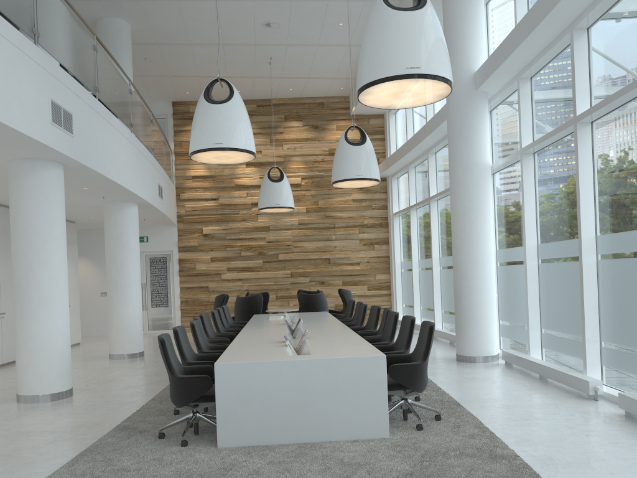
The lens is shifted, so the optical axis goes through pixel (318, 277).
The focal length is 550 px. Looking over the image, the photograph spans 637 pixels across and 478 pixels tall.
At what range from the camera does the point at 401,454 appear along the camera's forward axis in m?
4.39

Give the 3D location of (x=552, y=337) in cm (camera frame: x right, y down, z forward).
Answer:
(323, 84, 764)

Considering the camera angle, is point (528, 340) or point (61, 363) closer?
point (61, 363)

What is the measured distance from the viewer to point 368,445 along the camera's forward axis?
464cm

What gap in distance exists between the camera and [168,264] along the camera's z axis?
16097 mm

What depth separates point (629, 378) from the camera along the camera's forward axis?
5841 millimetres

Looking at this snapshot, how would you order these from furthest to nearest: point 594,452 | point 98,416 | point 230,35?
point 230,35 > point 98,416 > point 594,452

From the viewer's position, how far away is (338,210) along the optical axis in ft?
52.7

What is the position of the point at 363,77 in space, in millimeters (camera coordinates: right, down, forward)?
(398, -1760, 4864)

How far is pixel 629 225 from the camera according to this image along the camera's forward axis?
5.73 m

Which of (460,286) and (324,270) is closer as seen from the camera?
(460,286)

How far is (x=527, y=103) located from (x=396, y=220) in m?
7.94

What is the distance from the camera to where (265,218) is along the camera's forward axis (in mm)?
16055

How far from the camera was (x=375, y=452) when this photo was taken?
446 centimetres

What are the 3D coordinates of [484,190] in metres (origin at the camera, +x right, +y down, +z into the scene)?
(2.62, -1.37, 8.72)

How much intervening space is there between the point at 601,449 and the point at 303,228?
12.4 meters

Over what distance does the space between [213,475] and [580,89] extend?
5773 millimetres

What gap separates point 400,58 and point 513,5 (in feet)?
16.6

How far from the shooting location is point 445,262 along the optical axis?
40.4ft

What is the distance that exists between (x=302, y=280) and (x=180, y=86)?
6.25 metres

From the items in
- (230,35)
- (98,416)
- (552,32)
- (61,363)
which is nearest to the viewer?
(98,416)

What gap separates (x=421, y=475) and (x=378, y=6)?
12.9ft
